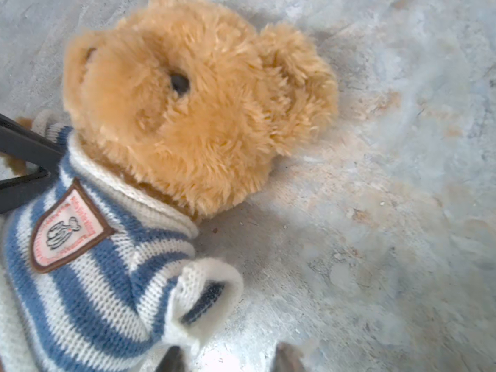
Query: Splitting the image down the middle and listing items per half, on which half's list, left or right, does the blue-and-white striped knitted sweater at pixel (79, 321) appear?
Result: Left.
Query: If you push the blue-and-white striped knitted sweater at pixel (79, 321) toward the centre of the photo, on which side of it are you, left or right?
Result: Left.
